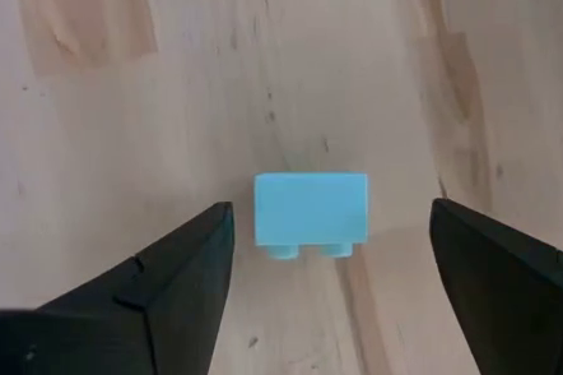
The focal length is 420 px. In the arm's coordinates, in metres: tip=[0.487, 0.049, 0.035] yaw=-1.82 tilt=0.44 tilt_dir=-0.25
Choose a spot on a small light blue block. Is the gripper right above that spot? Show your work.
Small light blue block: pixel (310, 214)
Going straight down, the gripper lands at: (339, 221)
Gap right in the image: about -0.008 m
Gap up in the image: about 0.001 m
Image right, in the arm's axes = (cos(yaw), sin(yaw)) = (cos(-1.82), sin(-1.82)) = (-0.247, -0.969)
Image up, in the arm's axes = (-sin(yaw), cos(yaw)) = (0.969, -0.247)
Move = gap right * image right + gap up * image up = -0.008 * (-0.247, -0.969) + 0.001 * (0.969, -0.247) = (0.003, 0.008) m
Target = tip + move = (0.487, 0.049) + (0.003, 0.008) = (0.490, 0.057) m
Length of the move = sqrt(0.003^2 + 0.008^2) = 0.009 m
Lined up (within 0.02 m)? 0.009 < 0.02, so yes
